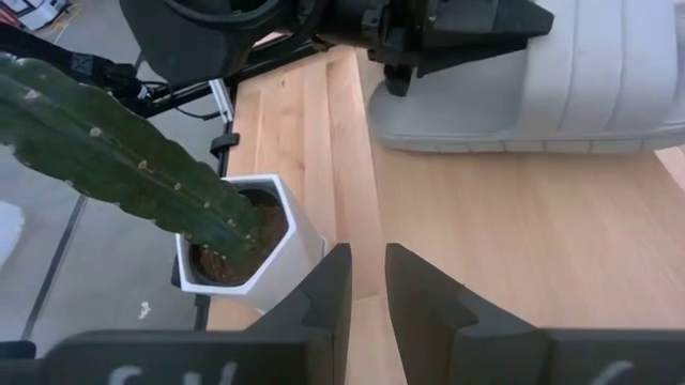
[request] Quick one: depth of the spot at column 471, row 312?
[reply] Approx. 6.3cm
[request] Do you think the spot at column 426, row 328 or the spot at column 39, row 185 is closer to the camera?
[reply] The spot at column 426, row 328
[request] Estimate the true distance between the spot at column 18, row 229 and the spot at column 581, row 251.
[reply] Approx. 331.6cm
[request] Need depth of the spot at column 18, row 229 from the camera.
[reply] Approx. 245.2cm
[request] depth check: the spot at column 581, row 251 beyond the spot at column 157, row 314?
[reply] No
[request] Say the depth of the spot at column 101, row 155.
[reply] Approx. 21.7cm
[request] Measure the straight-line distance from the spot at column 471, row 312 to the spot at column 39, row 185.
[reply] Approx. 349.8cm
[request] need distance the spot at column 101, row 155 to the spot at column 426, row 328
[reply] Approx. 22.8cm
